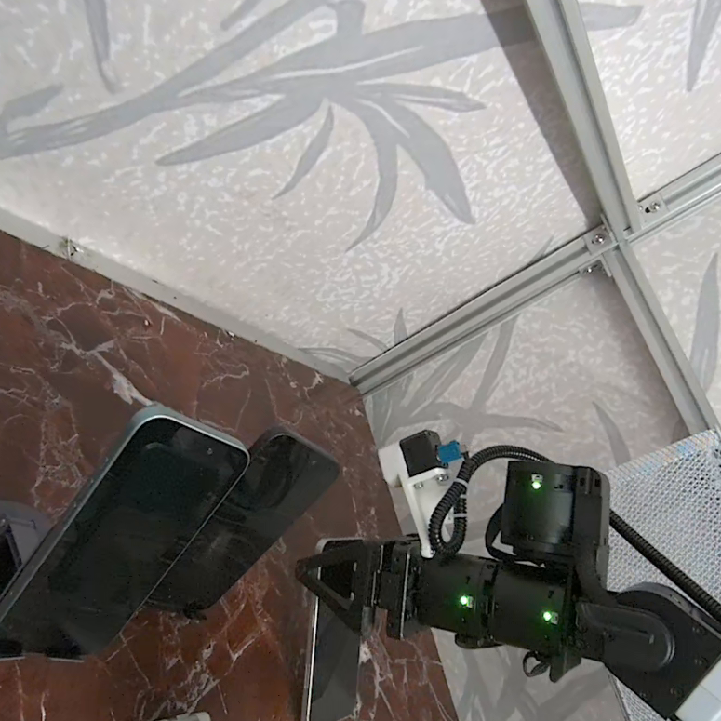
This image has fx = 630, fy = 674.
If this photo were printed on thin paper and viewed from the back against a light, which side would the phone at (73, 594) be on, left or right?
A: left
B: right
=> B: right
If you read the photo like a line of Hebrew text, does the phone come after or before the middle?
A: before
B: after
=> B: after
